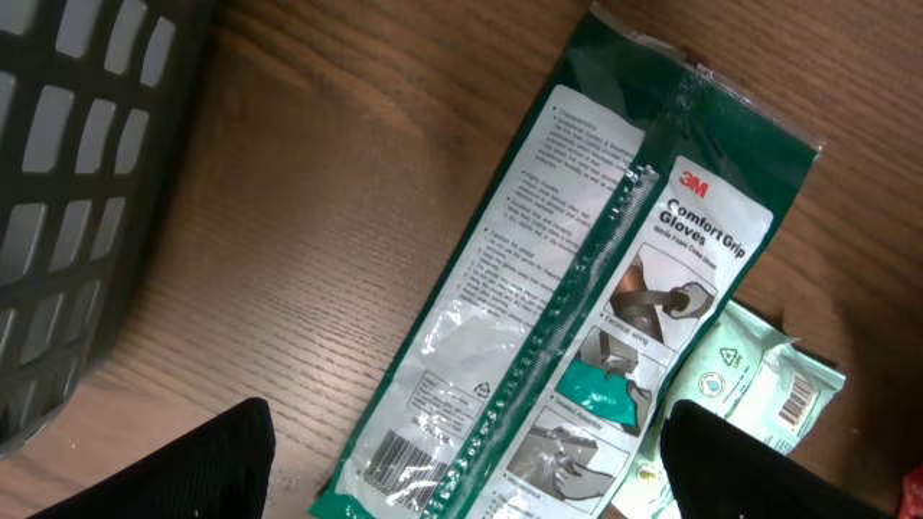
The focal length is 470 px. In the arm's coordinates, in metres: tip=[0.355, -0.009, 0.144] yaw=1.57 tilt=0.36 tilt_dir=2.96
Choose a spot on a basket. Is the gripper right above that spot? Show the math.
Basket: pixel (72, 186)
Where the gripper would land: (444, 299)
Offset right in the image ≈ -0.134 m
Offset up in the image ≈ 0.052 m
Image right, in the arm's axes = (cos(yaw), sin(yaw)) = (cos(1.57), sin(1.57)) = (0.001, 1.000)
Image up, in the arm's axes = (-sin(yaw), cos(yaw)) = (-1.000, 0.001)
Move = offset right × image right + offset up × image up = -0.134 × (0.001, 1.000) + 0.052 × (-1.000, 0.001) = (-0.052, -0.134) m
Goal = tip + move = (0.355, -0.009) + (-0.052, -0.134) = (0.303, -0.143) m
Distance to move = √((-0.052)² + (-0.134)²) = 0.144 m
Lined up (within 0.02 m)? 0.144 ≥ 0.02, so no
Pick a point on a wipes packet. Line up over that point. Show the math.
Wipes packet: pixel (750, 376)
Where the gripper would land: (444, 299)
Offset right in the image ≈ 0.154 m
Offset up in the image ≈ -0.038 m
Image right, in the arm's axes = (cos(yaw), sin(yaw)) = (cos(1.57), sin(1.57)) = (0.001, 1.000)
Image up, in the arm's axes = (-sin(yaw), cos(yaw)) = (-1.000, 0.001)
Move = offset right × image right + offset up × image up = 0.154 × (0.001, 1.000) + (-0.038) × (-1.000, 0.001) = (0.038, 0.154) m
Goal = tip + move = (0.355, -0.009) + (0.038, 0.154) = (0.393, 0.145) m
Distance to move = √(0.038² + 0.154²) = 0.159 m
Lined up before moving (within 0.02 m)? 0.159 ≥ 0.02, so no
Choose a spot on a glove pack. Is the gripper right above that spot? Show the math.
Glove pack: pixel (577, 289)
Where the gripper would land: (444, 299)
Offset right in the image ≈ 0.065 m
Offset up in the image ≈ 0.006 m
Image right, in the arm's axes = (cos(yaw), sin(yaw)) = (cos(1.57), sin(1.57)) = (0.001, 1.000)
Image up, in the arm's axes = (-sin(yaw), cos(yaw)) = (-1.000, 0.001)
Move = offset right × image right + offset up × image up = 0.065 × (0.001, 1.000) + 0.006 × (-1.000, 0.001) = (-0.006, 0.065) m
Goal = tip + move = (0.355, -0.009) + (-0.006, 0.065) = (0.349, 0.056) m
Distance to move = √((-0.006)² + 0.065²) = 0.065 m
Lined up (within 0.02 m)? 0.065 ≥ 0.02, so no
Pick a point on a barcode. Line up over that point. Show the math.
Barcode: pixel (392, 462)
Where the gripper would land: (444, 299)
Offset right in the image ≈ -0.026 m
Offset up in the image ≈ -0.085 m
Image right, in the arm's axes = (cos(yaw), sin(yaw)) = (cos(1.57), sin(1.57)) = (0.001, 1.000)
Image up, in the arm's axes = (-sin(yaw), cos(yaw)) = (-1.000, 0.001)
Move = offset right × image right + offset up × image up = -0.026 × (0.001, 1.000) + (-0.085) × (-1.000, 0.001) = (0.085, -0.026) m
Goal = tip + move = (0.355, -0.009) + (0.085, -0.026) = (0.440, -0.035) m
Distance to move = √(0.085² + (-0.026)²) = 0.089 m
Lined up before moving (within 0.02 m)? 0.089 ≥ 0.02, so no
